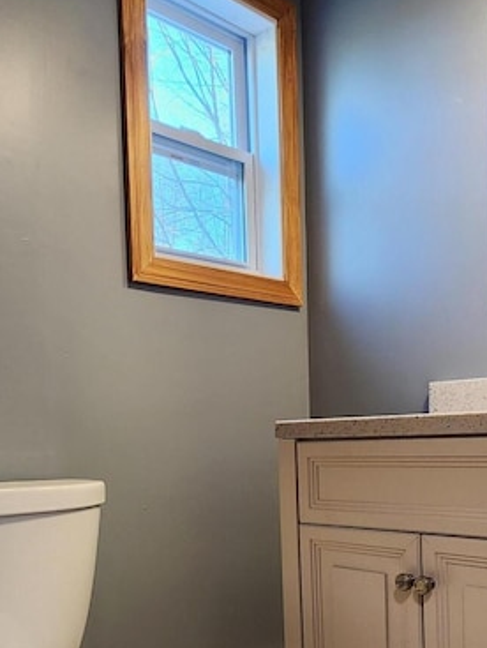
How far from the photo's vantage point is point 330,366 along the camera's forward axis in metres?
1.97

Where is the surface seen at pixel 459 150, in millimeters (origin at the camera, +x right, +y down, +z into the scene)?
(503, -383, 1729)

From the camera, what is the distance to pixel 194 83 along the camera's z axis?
79.8 inches

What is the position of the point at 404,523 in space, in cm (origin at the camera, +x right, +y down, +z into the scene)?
(25, 31, 105)

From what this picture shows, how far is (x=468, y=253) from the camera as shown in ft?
5.52

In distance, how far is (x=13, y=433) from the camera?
4.61 feet

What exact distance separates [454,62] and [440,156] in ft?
0.66

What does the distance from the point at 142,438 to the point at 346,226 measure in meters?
0.80

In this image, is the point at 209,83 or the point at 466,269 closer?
the point at 466,269

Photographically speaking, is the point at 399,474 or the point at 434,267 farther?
the point at 434,267

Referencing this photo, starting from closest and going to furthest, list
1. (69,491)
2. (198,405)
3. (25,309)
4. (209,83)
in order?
(69,491) < (25,309) < (198,405) < (209,83)

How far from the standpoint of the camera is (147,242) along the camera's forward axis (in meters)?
1.69

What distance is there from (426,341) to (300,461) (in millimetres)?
654

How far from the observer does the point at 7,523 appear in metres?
1.11

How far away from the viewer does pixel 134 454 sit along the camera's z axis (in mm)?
1589

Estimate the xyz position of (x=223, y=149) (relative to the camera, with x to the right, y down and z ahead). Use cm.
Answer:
(-5, -44, 203)

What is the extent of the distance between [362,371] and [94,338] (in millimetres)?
711

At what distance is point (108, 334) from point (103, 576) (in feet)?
1.74

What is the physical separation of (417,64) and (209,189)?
1.94 feet

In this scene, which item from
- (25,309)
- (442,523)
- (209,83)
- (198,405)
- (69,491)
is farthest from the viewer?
(209,83)

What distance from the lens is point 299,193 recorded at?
207 centimetres

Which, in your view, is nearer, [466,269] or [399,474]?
[399,474]

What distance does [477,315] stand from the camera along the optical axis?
164 cm
